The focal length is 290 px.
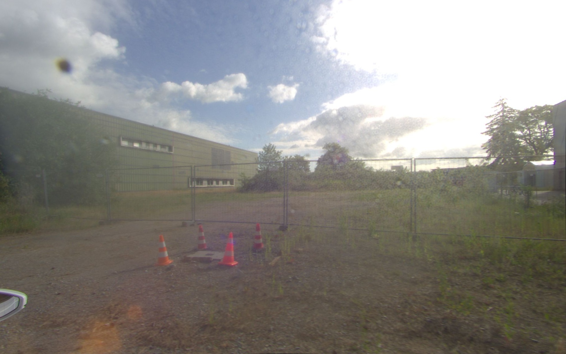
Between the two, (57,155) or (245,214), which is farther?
(57,155)

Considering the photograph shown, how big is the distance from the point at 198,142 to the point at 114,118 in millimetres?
19344

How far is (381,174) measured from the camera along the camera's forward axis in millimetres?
62253

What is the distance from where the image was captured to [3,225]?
379 inches

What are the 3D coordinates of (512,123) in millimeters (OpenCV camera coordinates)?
(58248, -14427, 73464)

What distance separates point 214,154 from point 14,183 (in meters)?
47.8

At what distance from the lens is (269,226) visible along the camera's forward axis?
30.6 feet

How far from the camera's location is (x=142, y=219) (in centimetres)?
1193

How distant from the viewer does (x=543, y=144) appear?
211 ft

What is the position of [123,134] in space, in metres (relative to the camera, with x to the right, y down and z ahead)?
(-21.96, -6.30, 39.75)

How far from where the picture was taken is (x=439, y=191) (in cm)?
2988

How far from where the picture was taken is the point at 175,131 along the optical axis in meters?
49.5

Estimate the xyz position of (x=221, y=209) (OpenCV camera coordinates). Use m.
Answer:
(-3.28, 1.38, 15.26)

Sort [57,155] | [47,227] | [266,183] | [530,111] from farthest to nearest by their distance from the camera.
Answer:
[530,111]
[266,183]
[57,155]
[47,227]

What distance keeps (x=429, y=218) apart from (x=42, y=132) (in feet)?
68.0

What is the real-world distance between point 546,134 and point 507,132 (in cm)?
751

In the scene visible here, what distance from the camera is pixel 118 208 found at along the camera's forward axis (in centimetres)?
1555

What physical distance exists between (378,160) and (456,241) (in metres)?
2.61

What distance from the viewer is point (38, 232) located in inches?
354

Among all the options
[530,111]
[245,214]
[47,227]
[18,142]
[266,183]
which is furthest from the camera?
[530,111]

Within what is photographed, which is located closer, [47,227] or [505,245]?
[505,245]

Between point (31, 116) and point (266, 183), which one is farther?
point (266, 183)

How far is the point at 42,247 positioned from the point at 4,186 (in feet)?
40.7
